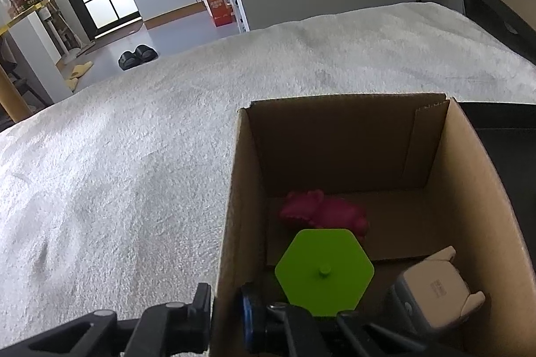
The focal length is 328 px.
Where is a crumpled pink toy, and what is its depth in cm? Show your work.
Location: (320, 212)
Edges: (281, 204), (366, 217)
Span in the image = √((366 − 281)² + (217 − 204)²) = 86 px
Actual span ≈ 5.6 cm
Distance from the camera = focal length × actual span ÷ span in the image = 328 × 5.6 ÷ 86 = 21.4 cm
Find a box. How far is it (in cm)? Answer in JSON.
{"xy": [492, 201], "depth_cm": 12.9}
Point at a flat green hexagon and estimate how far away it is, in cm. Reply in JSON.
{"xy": [324, 271], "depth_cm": 16.3}
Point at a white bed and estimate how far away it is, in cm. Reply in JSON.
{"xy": [100, 192], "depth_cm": 35.6}
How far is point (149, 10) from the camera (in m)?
2.154
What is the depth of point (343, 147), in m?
0.215
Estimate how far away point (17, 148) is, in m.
0.555
